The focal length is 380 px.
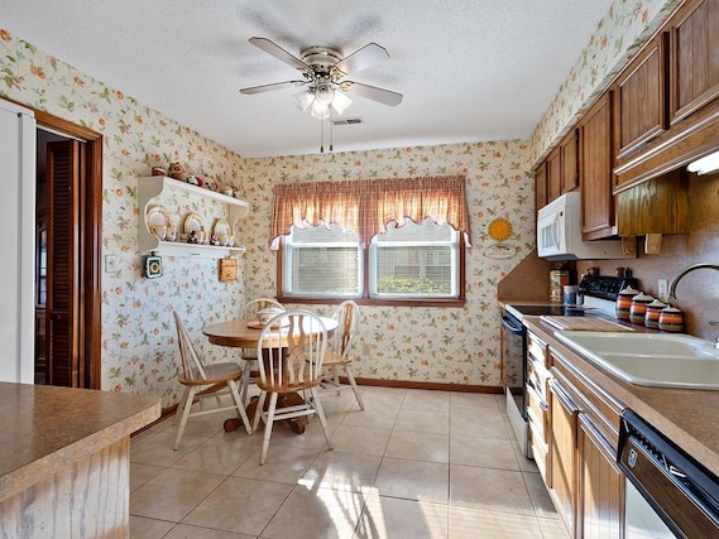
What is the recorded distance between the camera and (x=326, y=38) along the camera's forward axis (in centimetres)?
201

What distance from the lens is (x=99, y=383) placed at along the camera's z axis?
8.31ft

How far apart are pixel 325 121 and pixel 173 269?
1783 millimetres

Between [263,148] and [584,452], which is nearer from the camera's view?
[584,452]

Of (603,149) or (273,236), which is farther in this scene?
(273,236)

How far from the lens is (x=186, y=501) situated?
6.44 ft

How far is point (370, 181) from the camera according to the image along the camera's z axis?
3792 millimetres

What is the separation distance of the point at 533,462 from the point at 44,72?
3.74 metres

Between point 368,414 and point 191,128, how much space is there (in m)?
2.93

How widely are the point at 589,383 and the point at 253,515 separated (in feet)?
5.41

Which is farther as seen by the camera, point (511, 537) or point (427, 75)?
point (427, 75)

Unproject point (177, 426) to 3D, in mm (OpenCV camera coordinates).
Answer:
(-1345, 1159, 2801)

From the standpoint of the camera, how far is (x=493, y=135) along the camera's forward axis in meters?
3.45

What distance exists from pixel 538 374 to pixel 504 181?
6.94 feet

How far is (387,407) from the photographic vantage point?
10.7 ft

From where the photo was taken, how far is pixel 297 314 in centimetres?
243

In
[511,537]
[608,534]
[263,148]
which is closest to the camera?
[608,534]

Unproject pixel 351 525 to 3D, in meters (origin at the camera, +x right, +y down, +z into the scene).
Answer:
(-0.04, 1.21, 1.78)

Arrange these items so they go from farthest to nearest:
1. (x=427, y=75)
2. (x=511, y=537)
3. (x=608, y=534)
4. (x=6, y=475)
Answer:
(x=427, y=75), (x=511, y=537), (x=608, y=534), (x=6, y=475)

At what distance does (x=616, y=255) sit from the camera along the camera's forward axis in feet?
7.32

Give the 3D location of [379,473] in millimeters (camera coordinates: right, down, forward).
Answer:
(120, 1206, 2207)

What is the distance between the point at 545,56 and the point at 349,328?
2.32 meters

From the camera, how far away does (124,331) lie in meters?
2.71
